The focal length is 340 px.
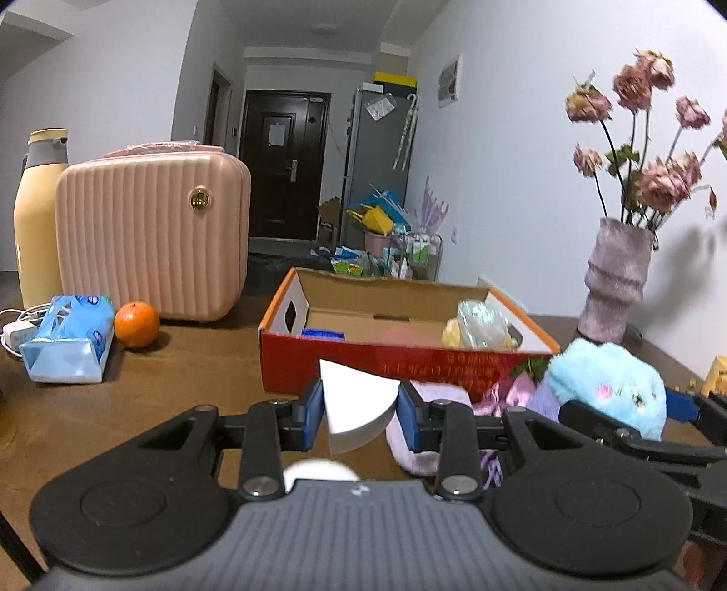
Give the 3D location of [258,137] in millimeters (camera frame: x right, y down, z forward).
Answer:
(-1401, -2246, 4069)

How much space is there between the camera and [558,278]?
39.54 inches

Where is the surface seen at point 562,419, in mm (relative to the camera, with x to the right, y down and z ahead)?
(108, 63, 153)

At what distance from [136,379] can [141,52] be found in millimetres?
2926

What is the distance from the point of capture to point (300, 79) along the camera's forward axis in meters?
3.791

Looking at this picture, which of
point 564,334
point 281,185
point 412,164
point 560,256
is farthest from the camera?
point 281,185

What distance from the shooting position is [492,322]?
0.330 meters

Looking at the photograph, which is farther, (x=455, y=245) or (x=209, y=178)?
(x=455, y=245)

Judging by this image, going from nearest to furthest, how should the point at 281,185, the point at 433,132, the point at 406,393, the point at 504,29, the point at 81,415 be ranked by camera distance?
the point at 406,393, the point at 81,415, the point at 504,29, the point at 433,132, the point at 281,185

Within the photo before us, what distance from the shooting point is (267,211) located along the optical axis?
176.49 inches

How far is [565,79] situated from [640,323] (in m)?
0.873

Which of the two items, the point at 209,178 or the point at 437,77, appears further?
the point at 437,77

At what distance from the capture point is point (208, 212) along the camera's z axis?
0.381 metres

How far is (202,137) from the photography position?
279.1cm

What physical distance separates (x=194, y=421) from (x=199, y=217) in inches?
14.29

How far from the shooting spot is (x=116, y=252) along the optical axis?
37.3 cm

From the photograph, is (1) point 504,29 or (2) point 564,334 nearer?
(2) point 564,334

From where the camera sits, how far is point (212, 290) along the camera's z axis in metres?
0.419

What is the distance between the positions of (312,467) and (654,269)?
0.857m

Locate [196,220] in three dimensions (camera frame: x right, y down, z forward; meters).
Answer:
(-0.206, -0.104, 0.382)

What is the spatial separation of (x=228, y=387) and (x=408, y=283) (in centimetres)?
31.4

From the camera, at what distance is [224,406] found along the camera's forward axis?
299mm

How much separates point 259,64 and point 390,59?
6.195ft
